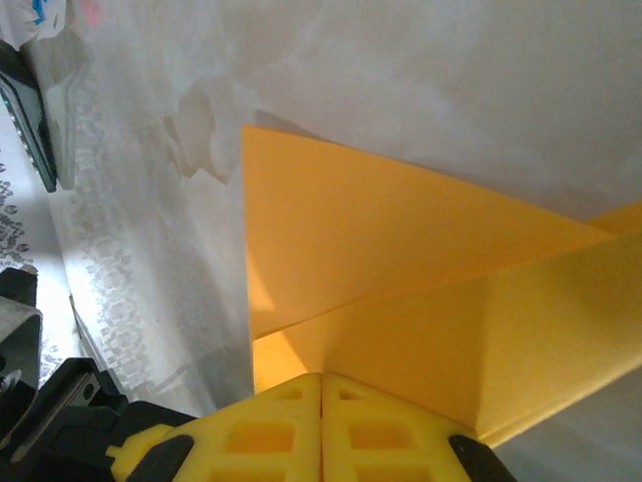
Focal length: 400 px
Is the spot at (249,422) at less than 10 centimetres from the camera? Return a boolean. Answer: true
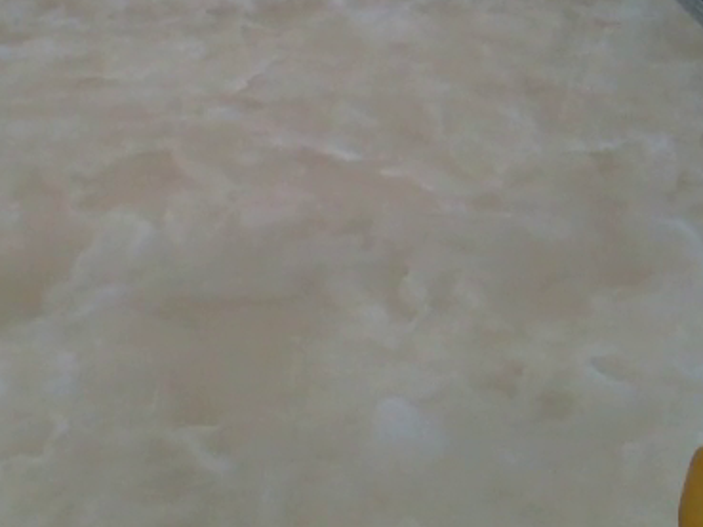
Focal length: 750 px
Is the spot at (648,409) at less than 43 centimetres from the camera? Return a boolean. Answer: true
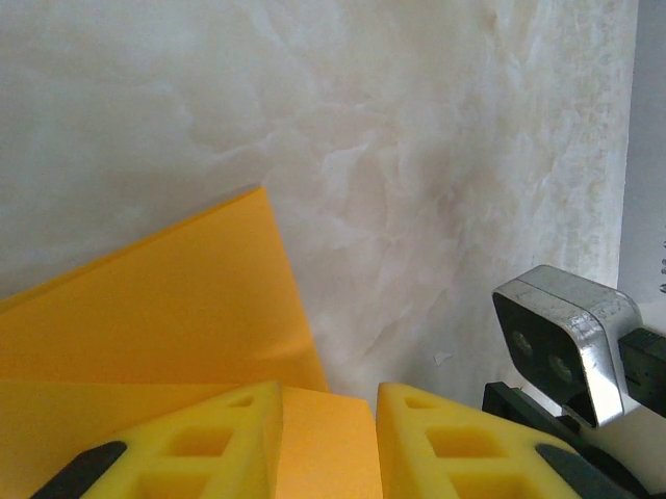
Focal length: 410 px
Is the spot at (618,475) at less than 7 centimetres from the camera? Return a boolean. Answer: false
